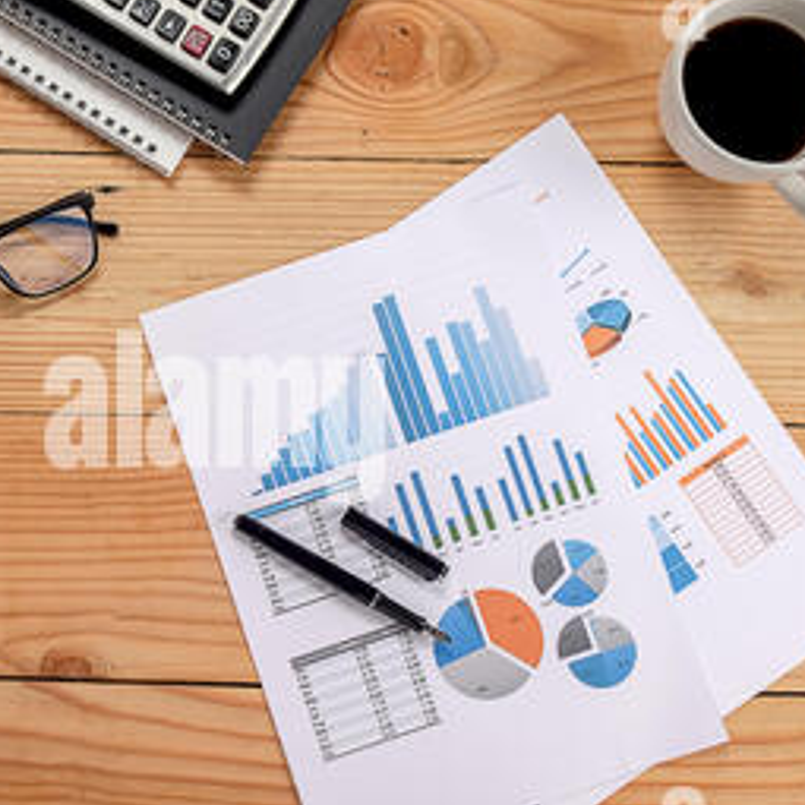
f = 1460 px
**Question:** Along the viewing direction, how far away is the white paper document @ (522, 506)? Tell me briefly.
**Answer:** Roughly 73.1 cm.

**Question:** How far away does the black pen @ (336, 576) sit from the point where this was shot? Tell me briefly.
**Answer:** Depth: 71.9 cm.

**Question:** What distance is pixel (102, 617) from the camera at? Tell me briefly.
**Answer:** Approximately 72.9 cm.

